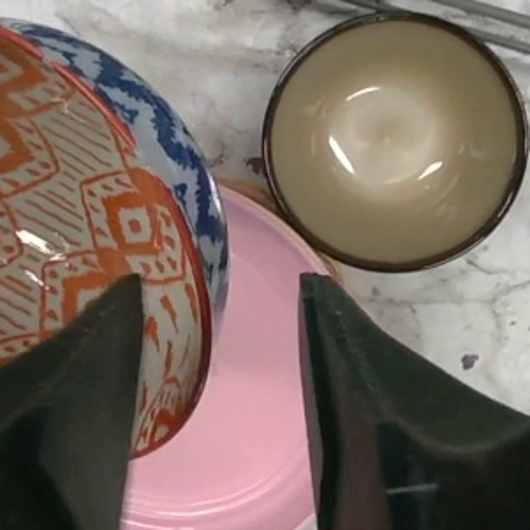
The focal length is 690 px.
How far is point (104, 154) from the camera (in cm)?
18.9
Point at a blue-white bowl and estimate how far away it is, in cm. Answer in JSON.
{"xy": [168, 148], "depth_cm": 13.5}
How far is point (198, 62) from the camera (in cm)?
36.4
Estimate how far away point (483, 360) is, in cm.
36.2
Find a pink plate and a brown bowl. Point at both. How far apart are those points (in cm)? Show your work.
Pink plate: at (219, 497), depth ≈ 34.2 cm
Brown bowl: at (395, 122), depth ≈ 34.3 cm
Offset in the image plane ≈ 20.6 cm
Depth offset = 34.3 - 34.2 = 0.1 cm
Straight-line distance = √(offset in the image plane² + depth offset²) = √(20.6² + 0.1²) = 20.6 cm
